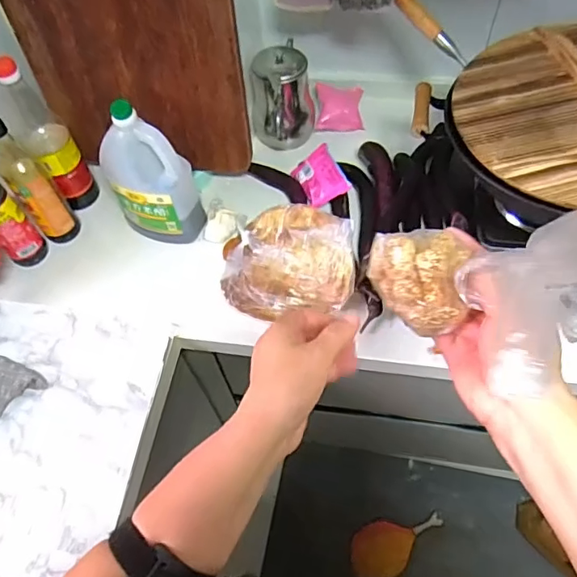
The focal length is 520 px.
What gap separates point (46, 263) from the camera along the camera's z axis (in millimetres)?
890

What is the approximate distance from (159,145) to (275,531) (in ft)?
3.320

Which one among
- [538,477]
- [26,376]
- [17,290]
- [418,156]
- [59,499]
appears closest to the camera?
[538,477]

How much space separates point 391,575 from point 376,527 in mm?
112

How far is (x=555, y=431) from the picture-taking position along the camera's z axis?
1.015ft

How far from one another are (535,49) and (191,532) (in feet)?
2.724

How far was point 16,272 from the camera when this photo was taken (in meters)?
0.871

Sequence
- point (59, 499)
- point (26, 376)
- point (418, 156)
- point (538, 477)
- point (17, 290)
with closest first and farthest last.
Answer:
point (538, 477), point (59, 499), point (26, 376), point (17, 290), point (418, 156)

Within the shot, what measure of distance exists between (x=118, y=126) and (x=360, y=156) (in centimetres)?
43.6

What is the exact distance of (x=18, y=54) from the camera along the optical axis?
2.665 ft

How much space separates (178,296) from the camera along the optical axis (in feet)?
2.778

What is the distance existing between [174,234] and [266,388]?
559 mm

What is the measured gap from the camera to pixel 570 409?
309 millimetres

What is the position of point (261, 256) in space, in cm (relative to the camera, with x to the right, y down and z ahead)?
(-4.4, -5.2, 84.6)

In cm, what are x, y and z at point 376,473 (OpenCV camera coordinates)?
(23.7, 49.5, 139.0)

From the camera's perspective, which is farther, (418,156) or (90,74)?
(418,156)

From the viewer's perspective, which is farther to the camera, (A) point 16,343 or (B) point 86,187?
(B) point 86,187

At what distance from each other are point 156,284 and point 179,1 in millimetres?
421

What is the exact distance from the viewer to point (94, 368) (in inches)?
30.99

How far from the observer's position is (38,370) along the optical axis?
30.63 inches

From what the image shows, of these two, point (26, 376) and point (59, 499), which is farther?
point (26, 376)

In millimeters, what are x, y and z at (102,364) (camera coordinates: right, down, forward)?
(-283, 116, 788)

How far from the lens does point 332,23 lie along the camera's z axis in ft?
3.124
